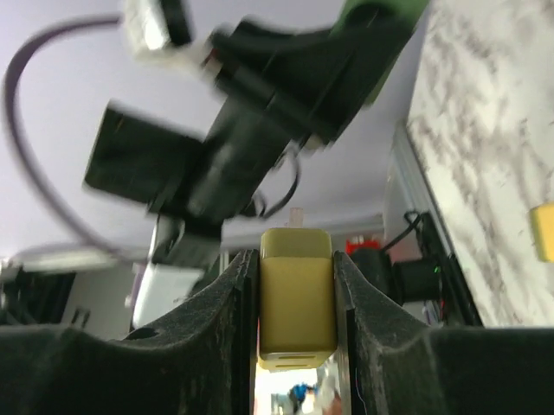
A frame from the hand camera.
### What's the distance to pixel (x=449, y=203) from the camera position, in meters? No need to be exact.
0.47m

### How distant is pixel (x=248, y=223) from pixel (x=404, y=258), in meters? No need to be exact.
0.35m

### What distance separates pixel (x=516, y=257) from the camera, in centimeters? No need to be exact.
33cm

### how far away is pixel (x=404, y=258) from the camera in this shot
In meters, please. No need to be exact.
0.64m

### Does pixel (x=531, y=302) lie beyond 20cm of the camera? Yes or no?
yes

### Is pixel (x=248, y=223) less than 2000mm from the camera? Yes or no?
yes

